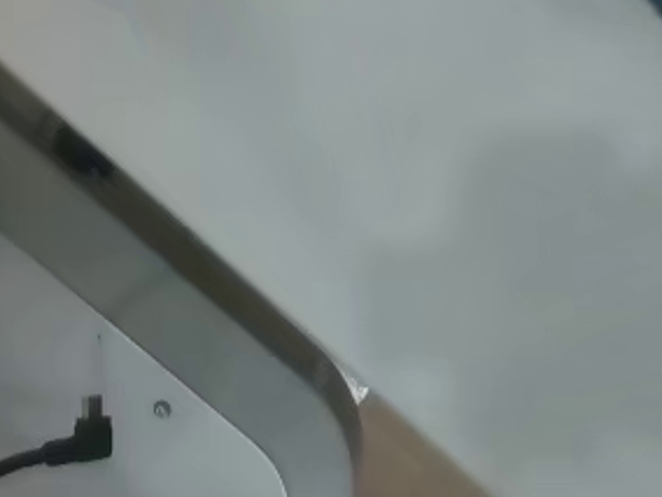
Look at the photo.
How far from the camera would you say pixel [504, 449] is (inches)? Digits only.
9.8
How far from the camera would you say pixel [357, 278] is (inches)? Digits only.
9.5
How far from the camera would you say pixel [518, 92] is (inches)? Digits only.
8.9
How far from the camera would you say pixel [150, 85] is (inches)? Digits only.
9.3
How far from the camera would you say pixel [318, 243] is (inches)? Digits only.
9.5
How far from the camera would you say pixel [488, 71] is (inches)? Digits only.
8.9
